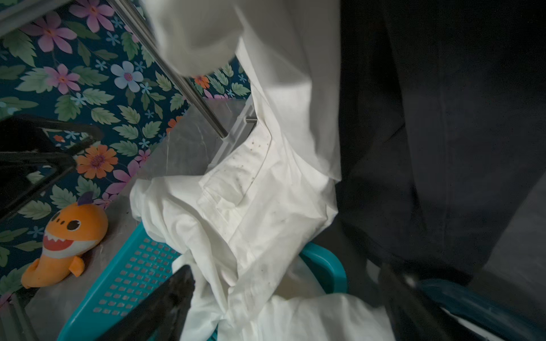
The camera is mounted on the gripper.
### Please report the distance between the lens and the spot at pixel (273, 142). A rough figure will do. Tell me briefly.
I'd estimate 29 cm.

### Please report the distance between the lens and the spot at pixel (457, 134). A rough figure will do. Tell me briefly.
I'd estimate 12 cm.

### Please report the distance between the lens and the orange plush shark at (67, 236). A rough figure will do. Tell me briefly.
I'd estimate 44 cm.

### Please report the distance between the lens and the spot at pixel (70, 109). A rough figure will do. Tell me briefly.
I'd estimate 54 cm.

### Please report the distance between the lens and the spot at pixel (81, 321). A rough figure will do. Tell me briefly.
I'd estimate 28 cm.

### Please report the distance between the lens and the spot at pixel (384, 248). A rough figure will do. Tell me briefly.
I'd estimate 26 cm.

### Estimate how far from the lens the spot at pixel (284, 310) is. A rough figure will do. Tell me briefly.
It's about 16 cm away.

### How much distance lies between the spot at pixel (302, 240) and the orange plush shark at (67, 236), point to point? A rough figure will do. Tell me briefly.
The distance is about 57 cm.

